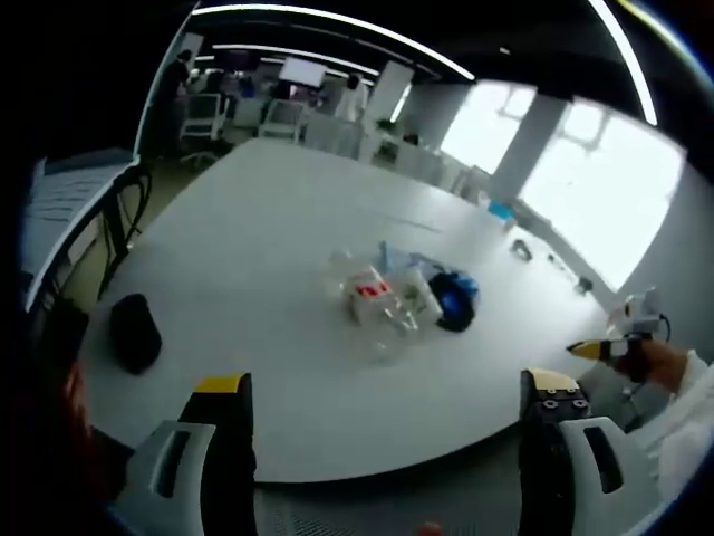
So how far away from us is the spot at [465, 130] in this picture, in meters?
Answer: 3.507m from the camera.
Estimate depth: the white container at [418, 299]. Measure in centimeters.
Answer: Depth: 32.9cm.
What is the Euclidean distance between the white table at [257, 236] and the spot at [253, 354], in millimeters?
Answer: About 230mm.
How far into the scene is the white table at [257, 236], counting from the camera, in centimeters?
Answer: Depth: 37.5cm.
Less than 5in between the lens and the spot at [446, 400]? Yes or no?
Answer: no
